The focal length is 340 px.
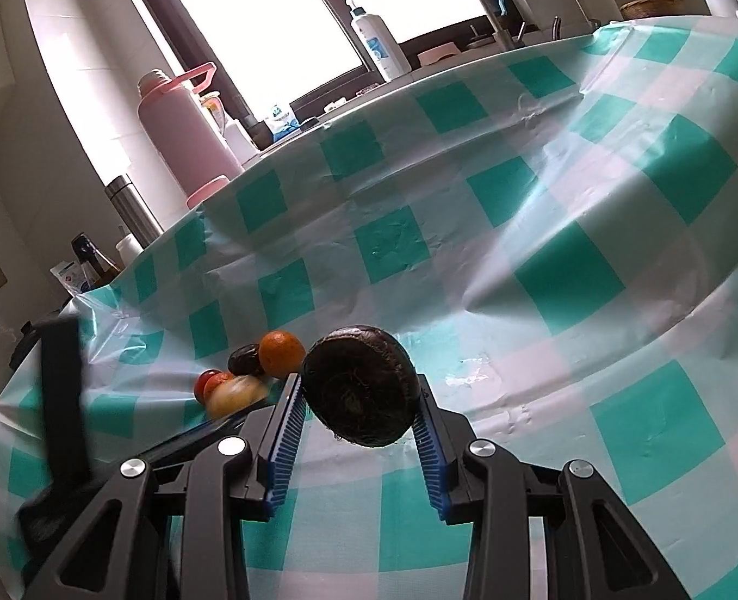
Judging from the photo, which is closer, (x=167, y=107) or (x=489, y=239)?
(x=489, y=239)

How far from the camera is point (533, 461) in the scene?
0.421ft

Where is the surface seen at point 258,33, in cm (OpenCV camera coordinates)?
(-35.8, -89.5, 81.3)

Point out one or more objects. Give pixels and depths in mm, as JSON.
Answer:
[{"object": "white pump bottle", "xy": [377, 38], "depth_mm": 708}, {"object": "pink flask", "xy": [186, 136], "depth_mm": 507}, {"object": "steel flask", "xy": [131, 209], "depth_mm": 559}, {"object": "striped fruit", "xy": [235, 396], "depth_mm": 227}]

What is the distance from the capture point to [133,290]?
0.412 meters

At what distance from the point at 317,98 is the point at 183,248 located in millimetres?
763

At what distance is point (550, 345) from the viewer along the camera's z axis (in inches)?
6.88

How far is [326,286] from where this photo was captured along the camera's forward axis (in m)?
0.304

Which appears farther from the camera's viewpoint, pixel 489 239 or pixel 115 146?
pixel 115 146

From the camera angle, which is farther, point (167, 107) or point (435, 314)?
point (167, 107)

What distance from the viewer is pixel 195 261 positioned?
36.3 cm

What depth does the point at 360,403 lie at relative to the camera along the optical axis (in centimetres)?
10.5

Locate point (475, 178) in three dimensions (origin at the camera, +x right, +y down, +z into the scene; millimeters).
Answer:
(94, -106, 270)

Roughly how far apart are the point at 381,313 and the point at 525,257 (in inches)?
4.80

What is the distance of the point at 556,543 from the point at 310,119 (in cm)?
94.3

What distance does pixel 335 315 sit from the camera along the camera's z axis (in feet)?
0.958

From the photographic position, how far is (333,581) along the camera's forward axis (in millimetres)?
118

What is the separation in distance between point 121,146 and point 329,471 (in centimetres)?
99.6
